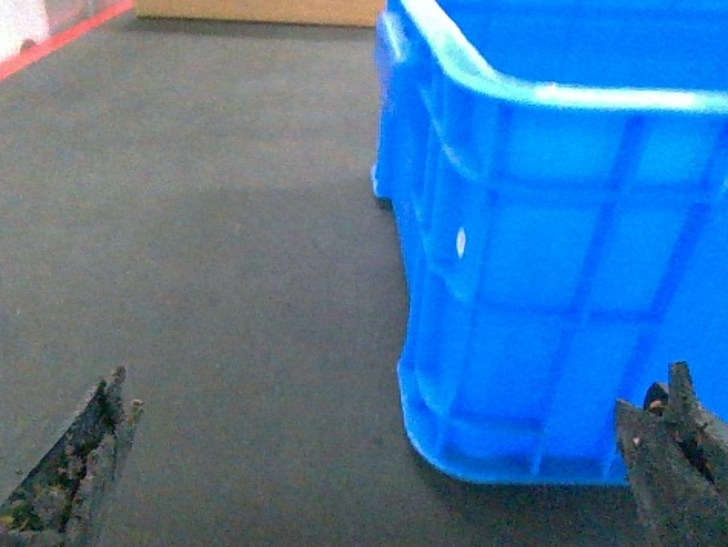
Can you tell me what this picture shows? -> A blue plastic crate stands on a dark grey surface, with two worn gripper fingers at the lower edges and a tan object and a red strip in the background.
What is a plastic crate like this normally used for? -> It is normally used for storing and carrying items.
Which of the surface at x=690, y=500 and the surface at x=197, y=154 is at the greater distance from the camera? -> surface at x=197, y=154
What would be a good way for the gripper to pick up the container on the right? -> Grip it by its upper rim and lift slowly, keeping it level.
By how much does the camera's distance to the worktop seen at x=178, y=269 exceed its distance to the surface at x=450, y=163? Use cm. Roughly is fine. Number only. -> 21
